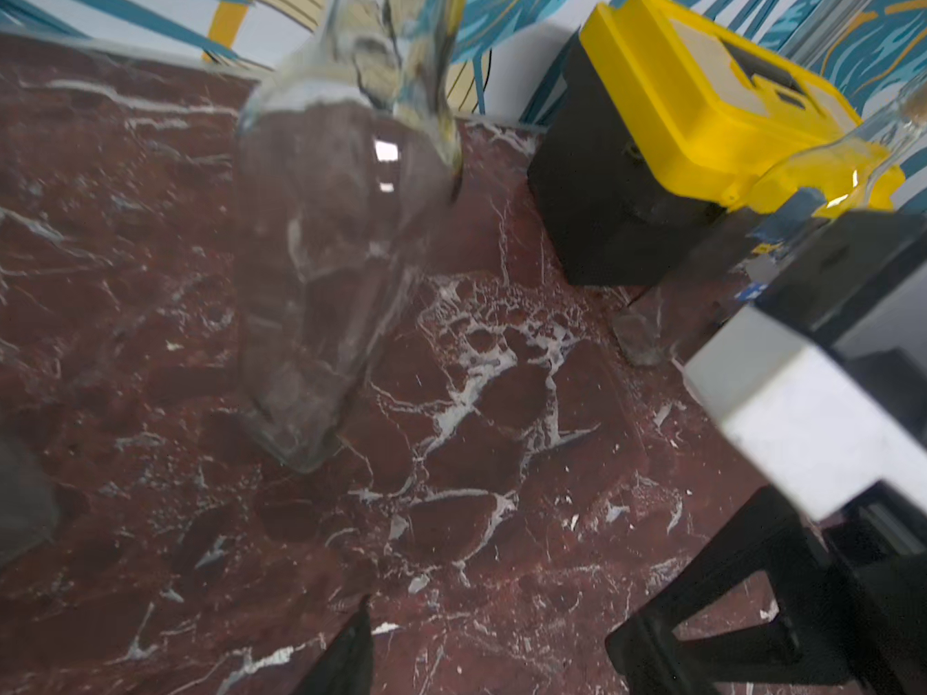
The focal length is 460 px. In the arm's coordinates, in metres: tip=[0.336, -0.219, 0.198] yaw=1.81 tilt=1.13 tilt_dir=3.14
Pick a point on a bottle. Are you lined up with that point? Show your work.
Bottle: pixel (839, 168)
Where the gripper would land if lowered straight down: (332, 671)
Offset right in the picture ~ 0.218 m
Offset up in the picture ~ 0.246 m
Picture right, in the arm's axes = (cos(yaw), sin(yaw)) = (cos(1.81), sin(1.81)) = (-0.237, 0.972)
Picture up, in the arm's axes = (-sin(yaw), cos(yaw)) = (-0.972, -0.237)
Move = offset right * picture right + offset up * picture up = 0.218 * (-0.237, 0.972) + 0.246 * (-0.972, -0.237) = (-0.291, 0.154) m
New position = tip + move = (0.336, -0.219) + (-0.291, 0.154) = (0.045, -0.065) m
Length of the move = sqrt((-0.291)**2 + 0.154**2) = 0.329 m
Lined up (within 0.02 m)? 0.329 >= 0.02, so no
